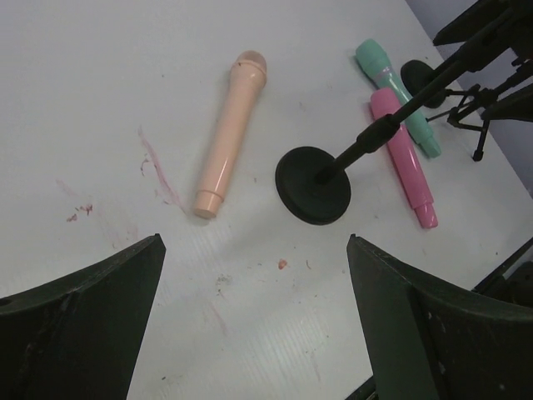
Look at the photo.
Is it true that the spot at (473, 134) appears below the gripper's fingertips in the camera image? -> no
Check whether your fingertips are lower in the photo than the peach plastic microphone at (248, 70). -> yes
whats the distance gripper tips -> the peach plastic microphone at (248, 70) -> roughly 31.9 centimeters
